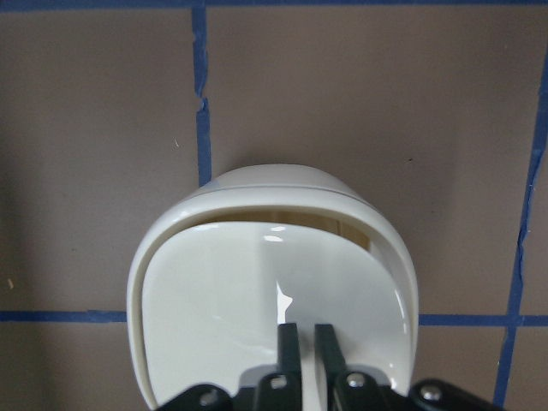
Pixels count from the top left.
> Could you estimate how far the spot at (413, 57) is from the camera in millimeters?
272 millimeters
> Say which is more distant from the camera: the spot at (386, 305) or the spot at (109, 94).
The spot at (109, 94)
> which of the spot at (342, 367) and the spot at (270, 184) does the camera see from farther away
The spot at (270, 184)
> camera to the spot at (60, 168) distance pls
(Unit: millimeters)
298 millimeters
